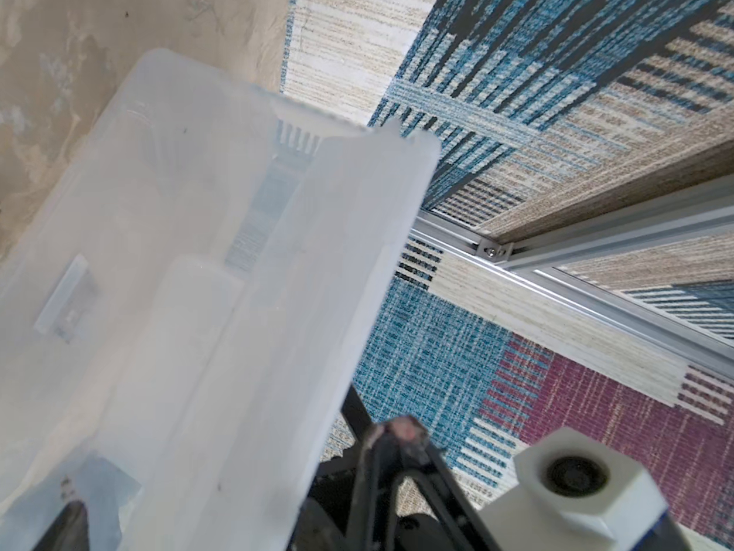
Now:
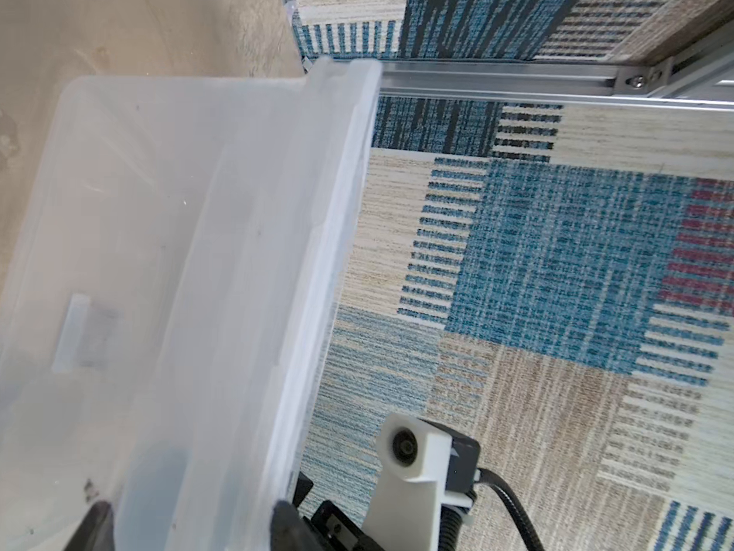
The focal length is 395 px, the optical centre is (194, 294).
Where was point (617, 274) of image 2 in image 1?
[456, 389]
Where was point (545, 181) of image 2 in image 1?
[422, 303]
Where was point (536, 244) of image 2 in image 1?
[408, 350]
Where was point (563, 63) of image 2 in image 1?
[449, 221]
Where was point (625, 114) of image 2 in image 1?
[479, 272]
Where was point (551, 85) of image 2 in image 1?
[439, 234]
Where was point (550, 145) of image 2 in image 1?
[430, 278]
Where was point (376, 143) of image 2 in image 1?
hidden
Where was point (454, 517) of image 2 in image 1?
moved
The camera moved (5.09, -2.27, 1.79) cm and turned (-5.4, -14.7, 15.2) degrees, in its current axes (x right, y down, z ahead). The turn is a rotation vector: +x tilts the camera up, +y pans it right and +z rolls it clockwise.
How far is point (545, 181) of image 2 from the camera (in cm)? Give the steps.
Same point in image 1: (422, 303)
Lens distortion: small
Corrected for the turn = (422, 303) rotated by (5.4, 14.7, -15.2) degrees = (574, 174)
Disparity in x = 574 − 545 = 29 px
Pixels from centre = 574 − 194 = 380 px
Depth = (focal length × move right − pixels from centre × move ahead) ÷ disparity = (395 × 5.09 − 380 × 1.79) ÷ 29 = (2010.55 − 680.2) ÷ 29 = 1330.35 ÷ 29 = 45.9 cm
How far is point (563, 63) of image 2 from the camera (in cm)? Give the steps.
Same point in image 1: (449, 221)
Lens distortion: small, but non-square pixels can throw off triangulation
Depth ≈ 43.3 cm
